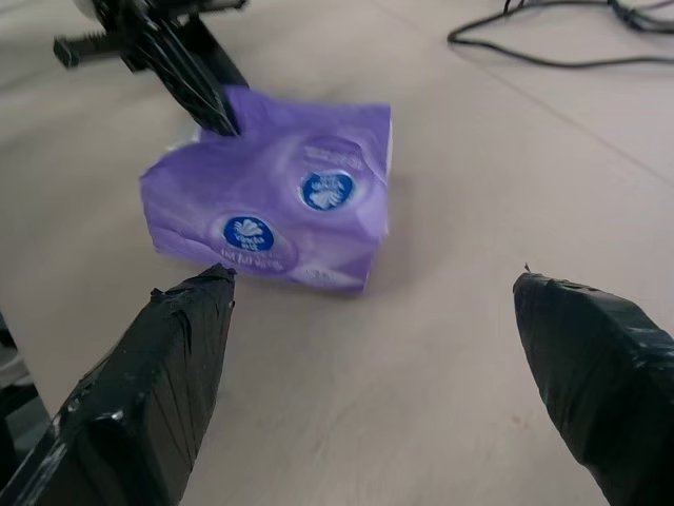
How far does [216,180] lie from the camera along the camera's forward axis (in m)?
0.194

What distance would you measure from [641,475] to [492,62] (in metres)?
0.358

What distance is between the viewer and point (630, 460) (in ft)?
0.207

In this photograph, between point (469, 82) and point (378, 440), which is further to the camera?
point (469, 82)

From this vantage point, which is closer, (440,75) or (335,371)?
(335,371)

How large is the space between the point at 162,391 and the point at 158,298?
2.2cm

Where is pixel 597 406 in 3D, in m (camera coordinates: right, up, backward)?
(0.045, -0.026, -0.069)

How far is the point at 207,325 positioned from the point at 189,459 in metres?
0.024

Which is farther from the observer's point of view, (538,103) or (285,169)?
(538,103)

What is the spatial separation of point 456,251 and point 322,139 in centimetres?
10.0

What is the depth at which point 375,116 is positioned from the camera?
218mm

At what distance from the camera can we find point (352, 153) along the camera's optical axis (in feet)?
0.646

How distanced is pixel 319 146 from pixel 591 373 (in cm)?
15.5

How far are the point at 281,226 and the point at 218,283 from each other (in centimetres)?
10.2

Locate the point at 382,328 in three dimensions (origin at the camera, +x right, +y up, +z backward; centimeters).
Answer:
(2.6, -3.8, -21.1)

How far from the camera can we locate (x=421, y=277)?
0.747ft

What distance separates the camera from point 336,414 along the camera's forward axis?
18.7cm

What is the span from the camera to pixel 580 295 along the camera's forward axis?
0.254ft

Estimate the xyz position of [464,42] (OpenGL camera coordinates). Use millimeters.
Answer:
(118, 184, -364)

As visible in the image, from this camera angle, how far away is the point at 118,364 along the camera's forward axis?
62mm

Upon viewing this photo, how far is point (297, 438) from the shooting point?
0.181 meters
